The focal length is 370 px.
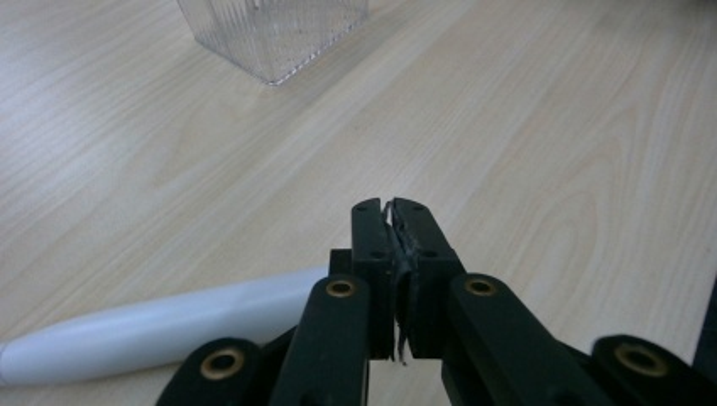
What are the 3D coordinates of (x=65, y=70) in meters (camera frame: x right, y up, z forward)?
(-0.190, 0.086, 0.235)

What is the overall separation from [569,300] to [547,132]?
0.100 metres

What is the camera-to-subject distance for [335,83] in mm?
232

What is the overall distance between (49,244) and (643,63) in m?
0.365

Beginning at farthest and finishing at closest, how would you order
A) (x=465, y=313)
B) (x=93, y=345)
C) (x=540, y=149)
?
(x=540, y=149) > (x=93, y=345) > (x=465, y=313)

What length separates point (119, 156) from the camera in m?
0.200

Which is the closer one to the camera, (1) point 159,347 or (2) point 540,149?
(1) point 159,347

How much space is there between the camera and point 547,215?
184mm

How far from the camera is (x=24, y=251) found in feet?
0.560

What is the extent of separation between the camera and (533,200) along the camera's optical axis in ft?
0.620

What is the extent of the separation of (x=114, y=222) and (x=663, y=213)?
10.85 inches

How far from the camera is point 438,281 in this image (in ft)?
0.248

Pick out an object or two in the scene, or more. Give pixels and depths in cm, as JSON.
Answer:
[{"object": "toothbrush handle", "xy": [159, 327], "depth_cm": 13.6}]

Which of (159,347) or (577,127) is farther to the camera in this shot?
(577,127)

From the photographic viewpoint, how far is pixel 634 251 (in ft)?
0.573

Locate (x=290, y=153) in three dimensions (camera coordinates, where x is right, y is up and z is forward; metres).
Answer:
(-0.038, 0.028, 0.203)

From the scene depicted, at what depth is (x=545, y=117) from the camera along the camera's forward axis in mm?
219

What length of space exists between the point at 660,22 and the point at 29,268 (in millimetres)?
421
